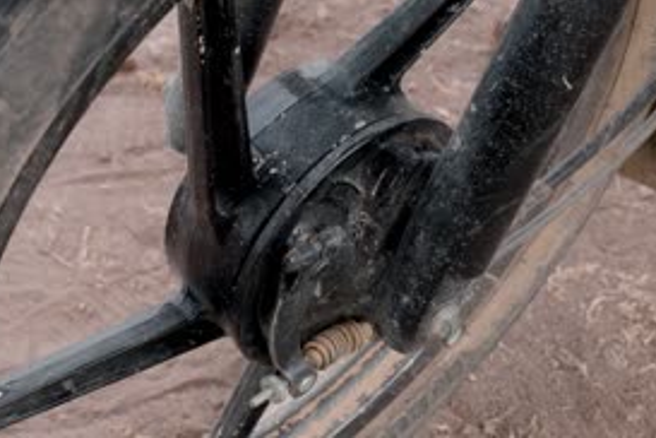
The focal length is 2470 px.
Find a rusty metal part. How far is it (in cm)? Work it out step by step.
Pixel: (337, 342)
Opposite edges: (306, 359), (371, 326)
Size in pixels = √((371 - 306)² + (359 - 326)²) = 73 px
True size ≈ 4.0 cm
Distance = focal length · true size / size in pixels = 2470 · 4.0 / 73 = 135.3 cm
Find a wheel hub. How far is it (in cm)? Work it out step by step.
Pixel: (308, 215)
Opposite edges: (236, 338), (392, 95)
Size in pixels = √((392 - 236)² + (338 - 95)²) = 289 px
True size ≈ 15.5 cm
Distance = focal length · true size / size in pixels = 2470 · 15.5 / 289 = 132.5 cm
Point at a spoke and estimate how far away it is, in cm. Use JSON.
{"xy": [215, 102], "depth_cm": 127.1}
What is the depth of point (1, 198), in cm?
111.2
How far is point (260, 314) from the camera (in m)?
1.317
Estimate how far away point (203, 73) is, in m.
1.259
